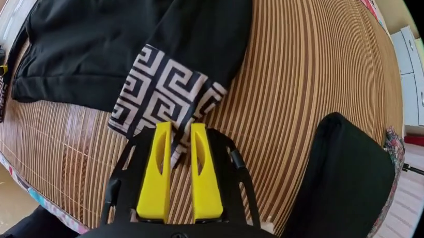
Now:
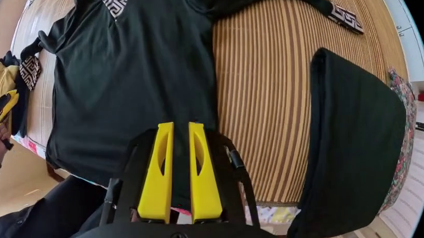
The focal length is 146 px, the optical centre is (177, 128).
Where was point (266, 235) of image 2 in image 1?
on the gripper
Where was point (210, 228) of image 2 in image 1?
on the gripper
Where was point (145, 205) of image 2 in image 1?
on the gripper
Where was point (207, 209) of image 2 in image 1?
on the gripper
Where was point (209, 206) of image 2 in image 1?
on the gripper
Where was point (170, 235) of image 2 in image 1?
on the gripper
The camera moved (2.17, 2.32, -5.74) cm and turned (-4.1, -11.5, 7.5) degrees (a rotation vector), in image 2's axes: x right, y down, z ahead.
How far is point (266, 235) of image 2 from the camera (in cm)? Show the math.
Same point in image 1: it moves with the camera, so can't triangulate
Estimated depth ≈ 4.3 cm
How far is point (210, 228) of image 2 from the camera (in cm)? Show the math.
Same point in image 1: it moves with the camera, so can't triangulate
Estimated depth ≈ 4.8 cm
